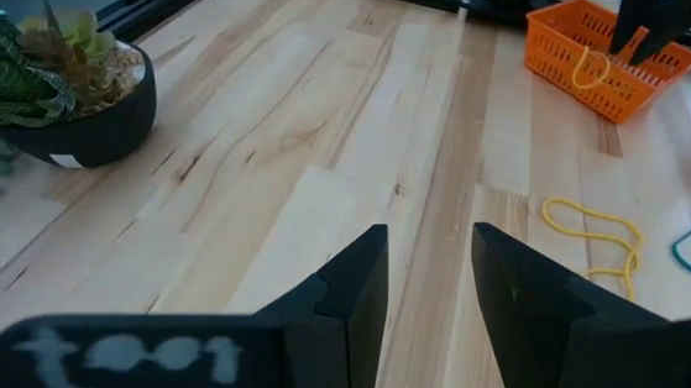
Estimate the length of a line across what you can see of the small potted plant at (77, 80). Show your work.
Physical span ≈ 10.6 cm
Opposite edges: (77, 12), (77, 167)
Span in the image = 167 - 12 = 155 px
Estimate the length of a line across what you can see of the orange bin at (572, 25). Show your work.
Physical span ≈ 14.5 cm
Opposite edges: (528, 26), (663, 91)
Span in the image = sqrt((663 - 528)^2 + (91 - 26)^2) = 150 px
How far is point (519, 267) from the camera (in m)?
0.078
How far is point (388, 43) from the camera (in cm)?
45.9
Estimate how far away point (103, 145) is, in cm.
26.9
